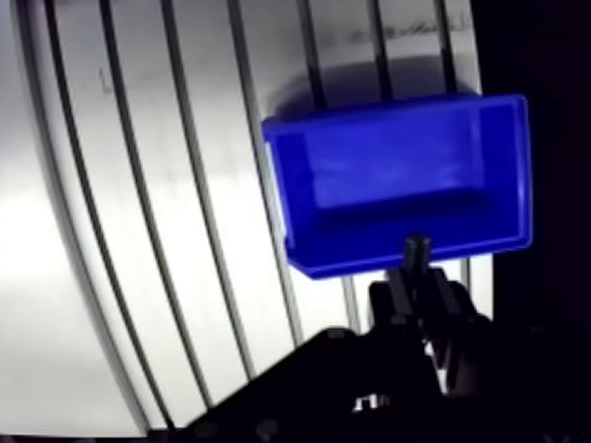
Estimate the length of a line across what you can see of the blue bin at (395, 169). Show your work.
Physical span ~ 17.0 cm
Edge pixels: (281, 200), (529, 167)
Apparent span = sqrt((529 - 281)**2 + (200 - 167)**2) = 250 px
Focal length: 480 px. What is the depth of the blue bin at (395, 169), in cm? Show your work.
Depth = focal length * physical span / apparent span = 480 * 17.0 / 250 = 32.6 cm
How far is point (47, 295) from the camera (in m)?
0.38
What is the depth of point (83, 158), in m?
0.35
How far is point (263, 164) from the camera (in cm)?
35.8
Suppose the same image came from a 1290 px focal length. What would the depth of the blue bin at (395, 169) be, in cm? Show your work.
Depth = focal length * physical span / apparent span = 1290 * 17.0 / 250 = 87.7 cm
